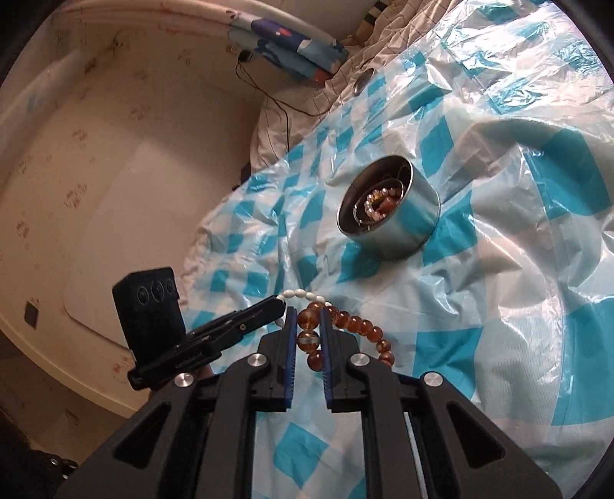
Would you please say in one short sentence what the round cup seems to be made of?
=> The cup seems to be made of shiny metal.
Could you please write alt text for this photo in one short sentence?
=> Black gripper jaws reach toward brown beads on a shiny checked covering, with a cup of jewellery nearby.
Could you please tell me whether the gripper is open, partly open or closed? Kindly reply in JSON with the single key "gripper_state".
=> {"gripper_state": "partly open"}
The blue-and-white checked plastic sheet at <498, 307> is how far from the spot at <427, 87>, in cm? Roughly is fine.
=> 31 cm.
